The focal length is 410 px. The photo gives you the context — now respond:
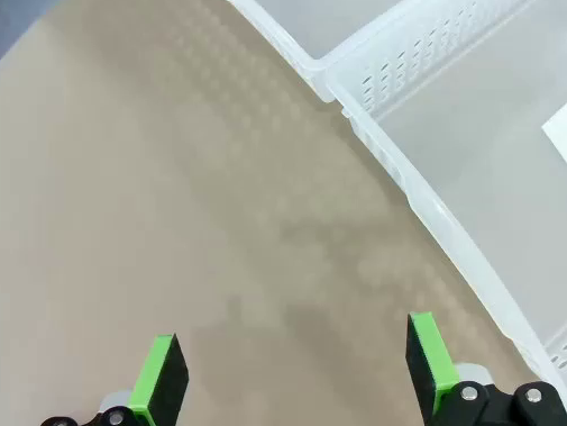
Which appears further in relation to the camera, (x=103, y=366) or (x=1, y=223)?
(x=1, y=223)

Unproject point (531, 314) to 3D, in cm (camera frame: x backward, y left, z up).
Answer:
(-21.6, -15.5, -6.2)

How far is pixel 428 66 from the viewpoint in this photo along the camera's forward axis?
0.776 ft

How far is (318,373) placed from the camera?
0.777ft

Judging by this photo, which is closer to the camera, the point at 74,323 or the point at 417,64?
the point at 417,64

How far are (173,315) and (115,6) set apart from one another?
25.6cm

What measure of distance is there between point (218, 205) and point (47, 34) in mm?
240

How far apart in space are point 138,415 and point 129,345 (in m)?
0.175

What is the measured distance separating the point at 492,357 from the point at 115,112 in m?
0.310

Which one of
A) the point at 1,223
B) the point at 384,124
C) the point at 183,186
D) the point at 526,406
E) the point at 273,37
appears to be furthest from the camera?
the point at 1,223

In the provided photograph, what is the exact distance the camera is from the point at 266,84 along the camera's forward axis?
0.863 ft

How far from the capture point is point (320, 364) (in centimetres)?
23.7

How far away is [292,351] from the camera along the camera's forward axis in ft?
0.790

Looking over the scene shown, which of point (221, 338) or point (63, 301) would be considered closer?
point (221, 338)

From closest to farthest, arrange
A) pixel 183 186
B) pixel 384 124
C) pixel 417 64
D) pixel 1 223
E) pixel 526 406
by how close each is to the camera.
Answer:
pixel 526 406 → pixel 417 64 → pixel 384 124 → pixel 183 186 → pixel 1 223

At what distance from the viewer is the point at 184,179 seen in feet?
0.869

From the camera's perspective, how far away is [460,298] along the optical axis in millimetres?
228

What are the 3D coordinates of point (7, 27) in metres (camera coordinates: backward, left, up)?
(-1.514, 1.332, 0.916)

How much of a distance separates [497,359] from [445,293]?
0.186 ft

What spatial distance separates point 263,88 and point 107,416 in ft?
0.727

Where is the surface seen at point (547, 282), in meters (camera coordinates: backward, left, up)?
(-0.217, -0.166, -0.043)

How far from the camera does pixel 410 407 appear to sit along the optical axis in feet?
0.737

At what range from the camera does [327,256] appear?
244 mm
